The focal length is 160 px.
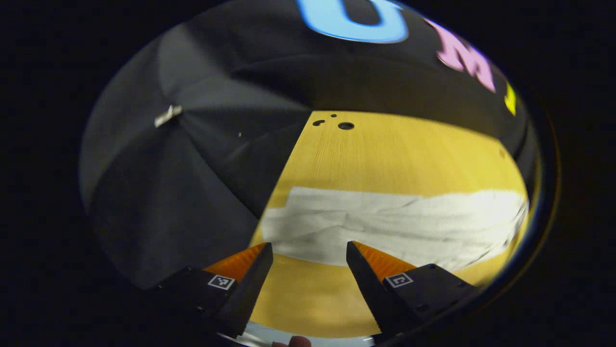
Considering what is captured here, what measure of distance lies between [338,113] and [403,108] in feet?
0.810

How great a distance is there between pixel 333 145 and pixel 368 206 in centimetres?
19.6

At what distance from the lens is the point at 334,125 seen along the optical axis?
43.9 cm

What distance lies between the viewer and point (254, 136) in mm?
528

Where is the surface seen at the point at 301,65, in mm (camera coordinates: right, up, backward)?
(-18, 378, -351)

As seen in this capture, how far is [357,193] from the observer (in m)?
0.255

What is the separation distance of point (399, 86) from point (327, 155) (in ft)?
1.210

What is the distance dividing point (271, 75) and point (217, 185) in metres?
0.452

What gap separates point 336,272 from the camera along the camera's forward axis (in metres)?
0.166

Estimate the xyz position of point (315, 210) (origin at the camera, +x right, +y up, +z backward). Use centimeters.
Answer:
(1.4, -6.4, -24.5)

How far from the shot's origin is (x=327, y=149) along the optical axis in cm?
35.6

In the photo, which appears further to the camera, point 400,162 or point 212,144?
point 212,144

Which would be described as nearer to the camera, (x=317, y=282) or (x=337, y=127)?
(x=317, y=282)

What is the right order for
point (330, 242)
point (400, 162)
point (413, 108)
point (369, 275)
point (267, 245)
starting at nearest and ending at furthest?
point (369, 275), point (267, 245), point (330, 242), point (400, 162), point (413, 108)

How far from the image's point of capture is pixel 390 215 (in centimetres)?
21.4

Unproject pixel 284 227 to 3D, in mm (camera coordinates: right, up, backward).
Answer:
(-36, -92, -229)

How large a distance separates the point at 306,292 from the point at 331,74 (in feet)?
1.893

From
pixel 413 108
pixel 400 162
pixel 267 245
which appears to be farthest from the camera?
pixel 413 108

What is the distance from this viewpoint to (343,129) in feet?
1.353

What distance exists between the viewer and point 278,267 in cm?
18.0

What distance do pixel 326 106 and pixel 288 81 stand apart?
16.7 cm

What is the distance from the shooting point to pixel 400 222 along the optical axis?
0.200m
